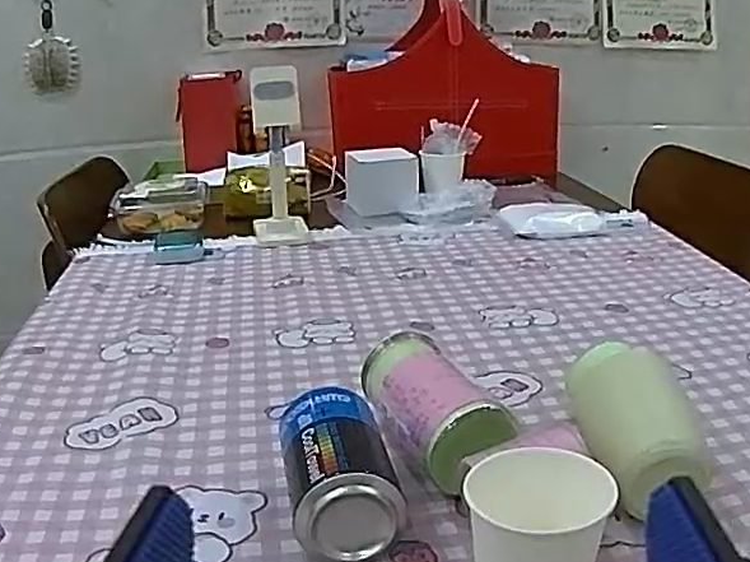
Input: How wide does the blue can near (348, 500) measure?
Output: roughly 59 millimetres
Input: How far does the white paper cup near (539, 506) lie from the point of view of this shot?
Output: roughly 364 millimetres
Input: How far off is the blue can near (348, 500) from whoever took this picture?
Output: roughly 417 millimetres
